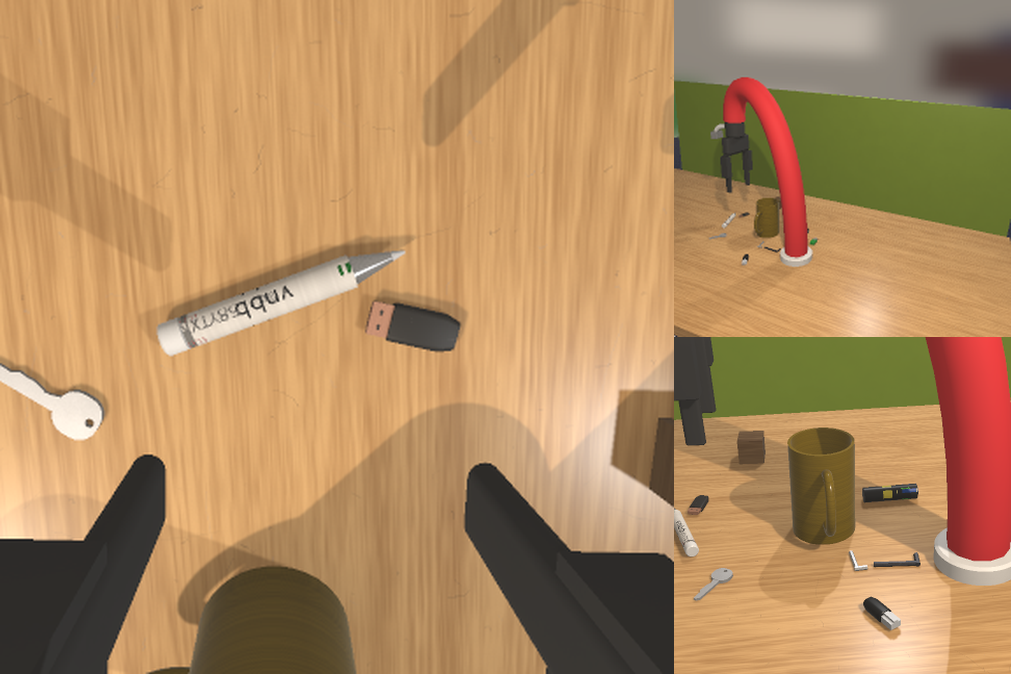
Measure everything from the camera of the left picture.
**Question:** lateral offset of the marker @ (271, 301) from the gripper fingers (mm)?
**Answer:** 13 mm left

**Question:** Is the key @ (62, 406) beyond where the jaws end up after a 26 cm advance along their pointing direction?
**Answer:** no

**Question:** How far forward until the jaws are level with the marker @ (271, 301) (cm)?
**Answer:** ~10.8 cm

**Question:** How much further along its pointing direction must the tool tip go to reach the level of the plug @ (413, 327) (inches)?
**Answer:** ~4.5 in

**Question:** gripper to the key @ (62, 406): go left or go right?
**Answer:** left

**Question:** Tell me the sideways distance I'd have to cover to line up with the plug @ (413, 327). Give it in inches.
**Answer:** 1.8 in right

